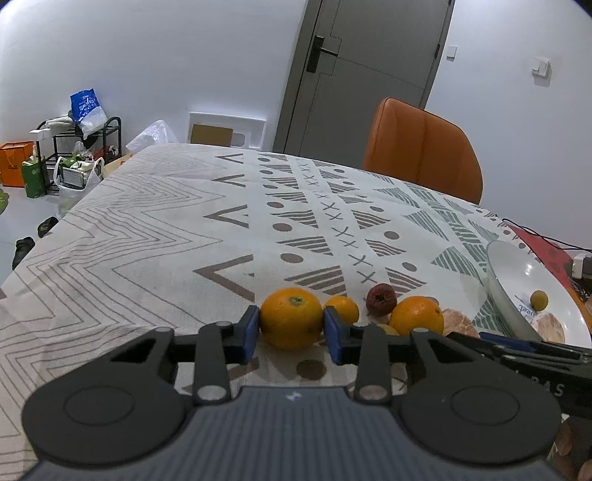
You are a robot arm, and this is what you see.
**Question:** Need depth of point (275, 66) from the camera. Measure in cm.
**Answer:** The z-distance from the camera to point (275, 66) is 130.0 centimetres.

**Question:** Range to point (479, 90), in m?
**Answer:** Point (479, 90) sits 0.997 metres from the camera.

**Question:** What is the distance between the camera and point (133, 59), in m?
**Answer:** From where the picture was taken, point (133, 59) is about 1.129 metres away.

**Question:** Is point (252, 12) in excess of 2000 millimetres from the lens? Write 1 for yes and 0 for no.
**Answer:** 0

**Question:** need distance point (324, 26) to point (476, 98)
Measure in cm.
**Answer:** The straight-line distance between point (324, 26) and point (476, 98) is 91.2 centimetres.

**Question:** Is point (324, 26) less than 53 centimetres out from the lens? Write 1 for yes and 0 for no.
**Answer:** 0

